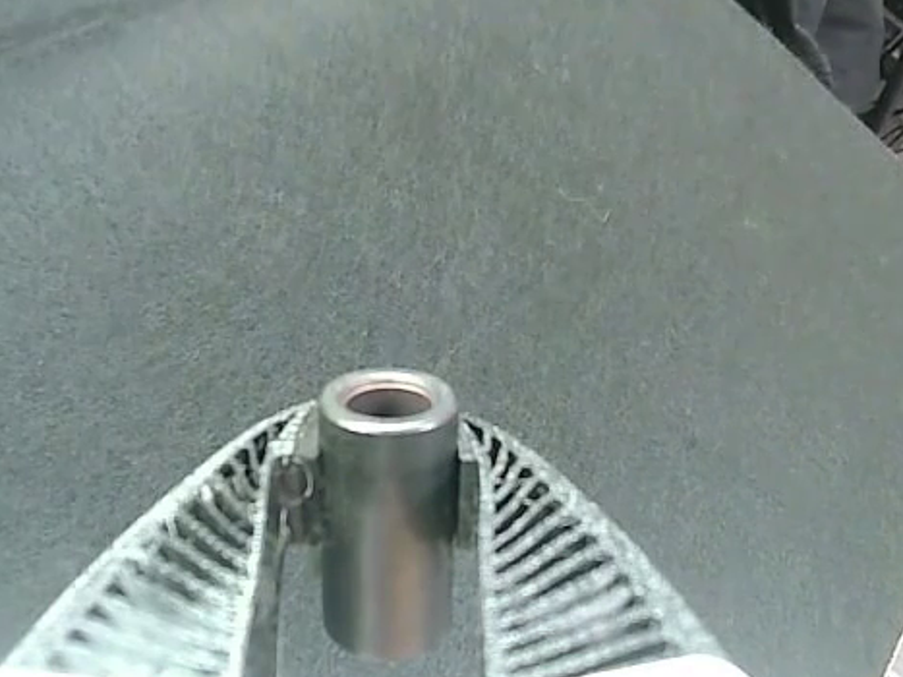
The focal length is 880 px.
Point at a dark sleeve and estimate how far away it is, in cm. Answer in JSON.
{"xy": [387, 515], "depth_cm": 11.7}
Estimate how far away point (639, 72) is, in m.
0.36
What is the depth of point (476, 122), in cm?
31.4
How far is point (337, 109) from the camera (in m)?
0.29
